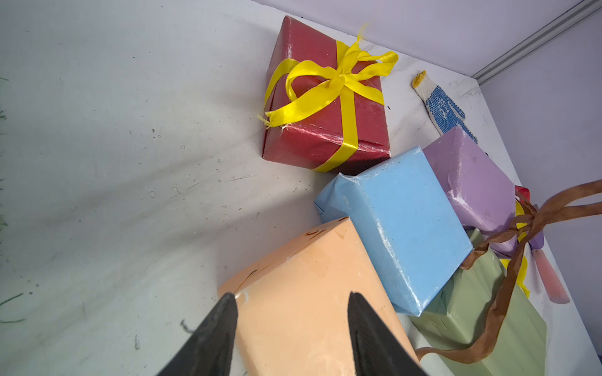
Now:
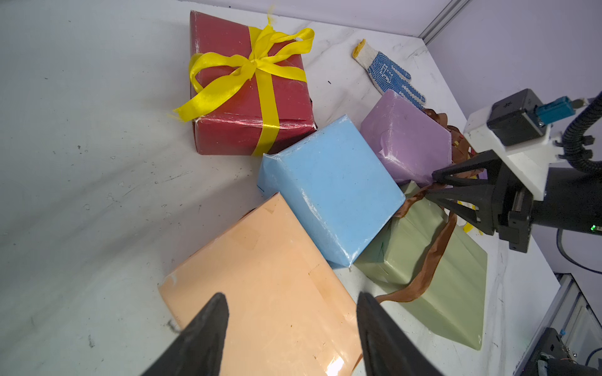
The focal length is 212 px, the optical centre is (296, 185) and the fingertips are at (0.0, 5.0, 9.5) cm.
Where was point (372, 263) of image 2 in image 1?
[430, 312]
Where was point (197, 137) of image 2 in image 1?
[271, 142]
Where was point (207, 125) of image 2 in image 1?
[291, 133]
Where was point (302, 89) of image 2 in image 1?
[380, 112]
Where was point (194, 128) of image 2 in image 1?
[268, 133]
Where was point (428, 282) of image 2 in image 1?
[491, 347]
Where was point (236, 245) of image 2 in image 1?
[307, 268]
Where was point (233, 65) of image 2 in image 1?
[326, 77]
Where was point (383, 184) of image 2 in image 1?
[452, 228]
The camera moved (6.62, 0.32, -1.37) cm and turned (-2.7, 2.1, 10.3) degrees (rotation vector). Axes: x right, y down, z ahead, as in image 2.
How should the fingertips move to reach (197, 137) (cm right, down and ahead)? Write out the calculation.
In image 1: (271, 142)
Lens distortion: small
With the camera's turn undone = (271, 142) rotated by (2.7, -2.1, -10.3) degrees = (255, 137)
Parallax in x = 255 - 197 = 58 px
Pixels from centre = 255 - 296 = -41 px
Depth = (focal length * move right - pixels from centre * move ahead) / parallax = (212 * 6.62 - (-41) * (-1.37)) / 58 = (1403.44 - 56.17) / 58 = 1347.27 / 58 = 23.2 cm
Right of the camera ≈ -10.8 cm
Down from the camera ≈ -4.9 cm
From the fingertips = (right, down, depth) - fingertips = (-10.8, -4.9, 23.2) - (0.0, 5.0, 9.5) = (-10.8, -9.9, 13.7) cm
Between the fingers? no
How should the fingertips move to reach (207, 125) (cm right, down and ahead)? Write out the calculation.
In image 1: (291, 133)
Lens distortion: small
With the camera's turn undone = (291, 133) rotated by (2.7, -2.1, -10.3) degrees = (273, 125)
Parallax in x = 273 - 207 = 66 px
Pixels from centre = 273 - 296 = -23 px
Depth = (focal length * move right - pixels from centre * move ahead) / parallax = (212 * 6.62 - (-23) * (-1.37)) / 66 = (1403.44 - 31.51) / 66 = 1371.93 / 66 = 20.8 cm
Right of the camera ≈ -8.7 cm
Down from the camera ≈ -5.5 cm
From the fingertips = (right, down, depth) - fingertips = (-8.7, -5.5, 20.8) - (0.0, 5.0, 9.5) = (-8.7, -10.5, 11.3) cm
Between the fingers? no
